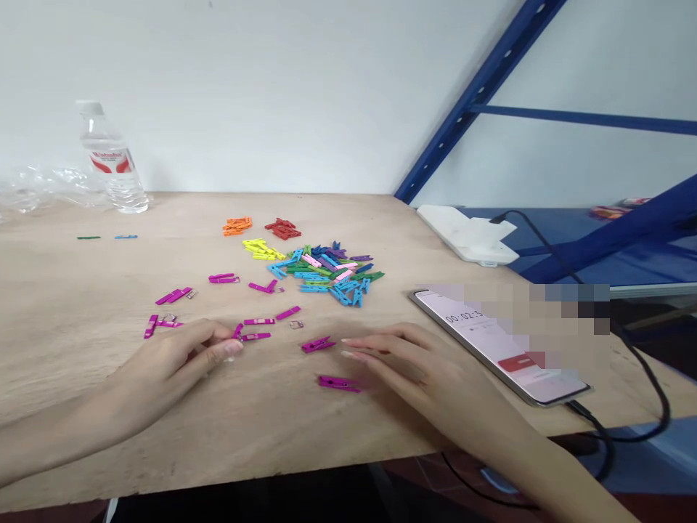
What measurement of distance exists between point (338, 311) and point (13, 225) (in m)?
0.561

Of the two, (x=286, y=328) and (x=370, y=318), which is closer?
(x=286, y=328)

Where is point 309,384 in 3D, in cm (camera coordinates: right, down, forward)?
(-3.7, 15.2, 22.5)

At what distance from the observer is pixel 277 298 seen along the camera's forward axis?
0.293 m

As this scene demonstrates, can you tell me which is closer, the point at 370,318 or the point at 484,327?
the point at 370,318

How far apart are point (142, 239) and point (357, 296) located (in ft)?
1.160

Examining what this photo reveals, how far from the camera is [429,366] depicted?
0.207m

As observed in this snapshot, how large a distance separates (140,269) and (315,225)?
12.91 inches

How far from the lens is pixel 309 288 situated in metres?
0.320

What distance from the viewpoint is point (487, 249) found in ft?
1.681

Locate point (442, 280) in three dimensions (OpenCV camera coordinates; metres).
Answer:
(0.127, 0.036, 0.435)

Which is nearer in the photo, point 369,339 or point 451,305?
point 369,339

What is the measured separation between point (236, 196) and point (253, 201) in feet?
0.170

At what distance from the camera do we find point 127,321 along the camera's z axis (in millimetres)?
194

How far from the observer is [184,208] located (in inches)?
15.54

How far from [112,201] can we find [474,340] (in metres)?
0.624

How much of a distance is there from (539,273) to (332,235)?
1.047ft

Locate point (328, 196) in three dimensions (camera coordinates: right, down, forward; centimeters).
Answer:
(-5.3, -22.2, 62.3)

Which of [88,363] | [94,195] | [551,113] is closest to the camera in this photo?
[88,363]

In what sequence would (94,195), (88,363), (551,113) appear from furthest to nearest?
1. (551,113)
2. (94,195)
3. (88,363)

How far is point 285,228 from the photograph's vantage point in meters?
0.426

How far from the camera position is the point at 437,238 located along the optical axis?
0.564 m

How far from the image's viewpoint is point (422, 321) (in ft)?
1.132
